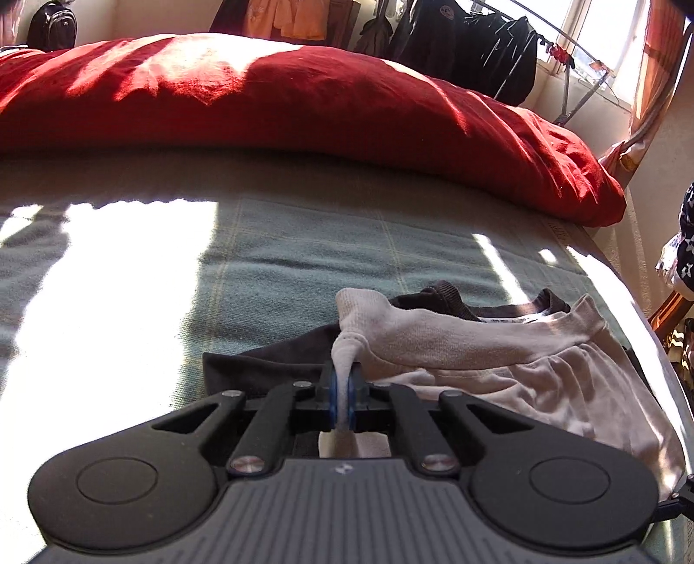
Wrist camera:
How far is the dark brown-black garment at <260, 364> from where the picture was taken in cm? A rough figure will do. 19cm
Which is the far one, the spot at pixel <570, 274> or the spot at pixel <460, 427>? the spot at pixel <570, 274>
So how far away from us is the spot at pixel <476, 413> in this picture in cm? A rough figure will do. 9cm
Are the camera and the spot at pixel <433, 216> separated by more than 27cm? yes
